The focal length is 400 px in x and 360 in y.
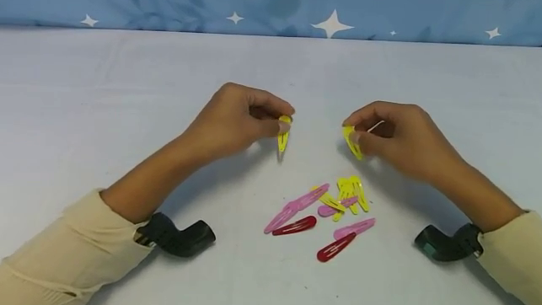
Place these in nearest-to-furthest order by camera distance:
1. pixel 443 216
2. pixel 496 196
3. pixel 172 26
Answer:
pixel 496 196, pixel 443 216, pixel 172 26

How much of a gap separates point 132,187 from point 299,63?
329 mm

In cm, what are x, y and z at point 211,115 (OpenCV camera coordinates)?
(-5.7, -4.0, 38.4)

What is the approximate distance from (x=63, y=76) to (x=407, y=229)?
47.3 cm

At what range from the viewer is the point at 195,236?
38.3 cm

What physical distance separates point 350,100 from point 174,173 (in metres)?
0.272

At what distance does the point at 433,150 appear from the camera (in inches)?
14.28

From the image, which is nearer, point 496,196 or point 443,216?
point 496,196

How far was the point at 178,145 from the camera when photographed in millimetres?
368

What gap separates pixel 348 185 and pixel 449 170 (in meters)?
0.120

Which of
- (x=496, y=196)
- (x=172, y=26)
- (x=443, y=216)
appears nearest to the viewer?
(x=496, y=196)

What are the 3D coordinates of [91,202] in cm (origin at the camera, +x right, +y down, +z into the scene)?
(-14.6, 4.4, 34.3)

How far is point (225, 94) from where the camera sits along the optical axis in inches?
15.46

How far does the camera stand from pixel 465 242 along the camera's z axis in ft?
1.205

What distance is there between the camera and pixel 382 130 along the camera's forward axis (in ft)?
1.459

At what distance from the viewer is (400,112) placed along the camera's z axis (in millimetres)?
386

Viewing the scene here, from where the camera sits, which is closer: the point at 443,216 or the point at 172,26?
the point at 443,216

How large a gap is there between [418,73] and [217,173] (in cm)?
33.2

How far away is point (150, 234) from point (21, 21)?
44.1cm

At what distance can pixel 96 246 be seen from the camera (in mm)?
330

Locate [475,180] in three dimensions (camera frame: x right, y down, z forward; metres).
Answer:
(0.186, 0.029, 0.350)

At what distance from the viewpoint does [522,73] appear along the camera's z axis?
1.803 feet
